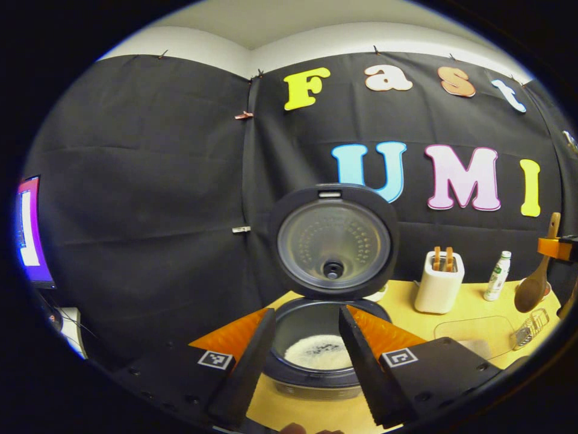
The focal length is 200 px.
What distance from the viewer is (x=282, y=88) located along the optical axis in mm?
894

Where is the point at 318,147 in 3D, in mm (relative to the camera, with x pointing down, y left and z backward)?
(-366, -129, -828)

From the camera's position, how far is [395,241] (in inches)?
11.28

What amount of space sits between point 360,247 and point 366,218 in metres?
0.07

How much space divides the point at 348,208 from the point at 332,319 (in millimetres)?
283

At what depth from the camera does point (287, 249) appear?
36.5cm

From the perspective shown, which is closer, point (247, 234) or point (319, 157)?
point (319, 157)

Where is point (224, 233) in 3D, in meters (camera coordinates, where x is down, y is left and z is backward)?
(0.096, 0.338, -0.958)

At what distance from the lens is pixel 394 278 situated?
2.353 ft

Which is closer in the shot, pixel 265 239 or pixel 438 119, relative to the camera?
pixel 438 119

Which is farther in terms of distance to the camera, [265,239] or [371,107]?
[265,239]

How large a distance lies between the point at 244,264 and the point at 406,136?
3.643 ft

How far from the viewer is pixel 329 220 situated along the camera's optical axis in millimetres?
321

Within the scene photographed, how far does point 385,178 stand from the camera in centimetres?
70.5

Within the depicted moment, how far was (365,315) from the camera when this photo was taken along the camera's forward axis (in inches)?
4.57

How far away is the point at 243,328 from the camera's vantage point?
0.10 meters

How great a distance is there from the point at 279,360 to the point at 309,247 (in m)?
0.24

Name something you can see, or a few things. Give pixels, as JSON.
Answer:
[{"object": "lit monitor", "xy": [27, 232]}, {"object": "wire utensil", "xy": [527, 327]}, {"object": "wooden spoon", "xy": [532, 290]}, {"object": "rice cooker", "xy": [316, 367]}, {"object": "clear container", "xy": [476, 330]}]
